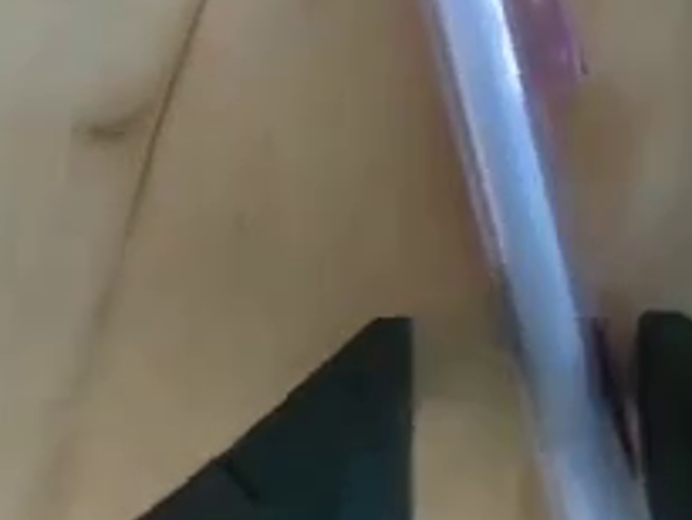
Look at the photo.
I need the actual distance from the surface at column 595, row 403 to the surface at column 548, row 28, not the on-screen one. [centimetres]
Around 3.4 centimetres
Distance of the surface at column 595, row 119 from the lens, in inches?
Around 3.8 inches
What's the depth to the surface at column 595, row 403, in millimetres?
Around 99 millimetres
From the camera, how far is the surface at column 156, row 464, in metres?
Around 0.104 metres
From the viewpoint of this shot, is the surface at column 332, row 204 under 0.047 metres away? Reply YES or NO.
NO
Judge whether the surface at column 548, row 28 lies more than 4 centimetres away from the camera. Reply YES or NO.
YES
